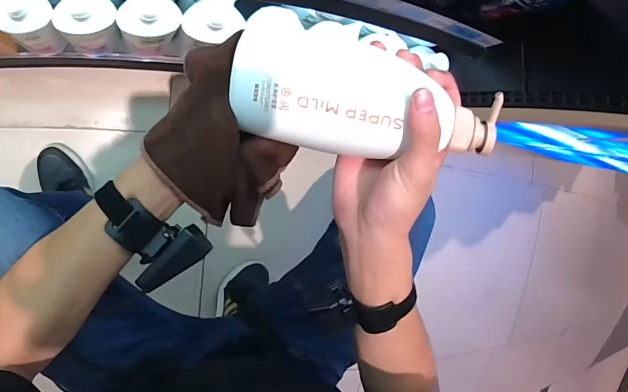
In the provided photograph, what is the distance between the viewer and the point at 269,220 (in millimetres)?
935

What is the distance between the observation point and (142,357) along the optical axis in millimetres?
439

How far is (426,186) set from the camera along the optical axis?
1.011 ft

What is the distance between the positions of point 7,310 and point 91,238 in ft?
0.317

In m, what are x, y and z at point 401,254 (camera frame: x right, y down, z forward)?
(0.075, 0.047, 0.340)

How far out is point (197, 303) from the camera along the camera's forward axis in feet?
2.930

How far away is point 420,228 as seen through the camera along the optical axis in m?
0.668

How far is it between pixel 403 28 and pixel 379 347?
0.436 metres

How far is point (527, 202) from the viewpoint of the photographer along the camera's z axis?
1292mm

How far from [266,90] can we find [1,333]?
0.931ft

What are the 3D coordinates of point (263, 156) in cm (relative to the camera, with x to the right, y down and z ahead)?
(-4.1, -3.2, 33.2)

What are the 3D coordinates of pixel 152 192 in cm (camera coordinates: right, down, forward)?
(-12.3, -0.3, 29.9)

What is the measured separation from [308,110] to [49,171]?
640mm

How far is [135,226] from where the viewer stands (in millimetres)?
298

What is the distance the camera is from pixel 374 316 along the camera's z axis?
376 millimetres

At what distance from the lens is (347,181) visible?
34.1cm
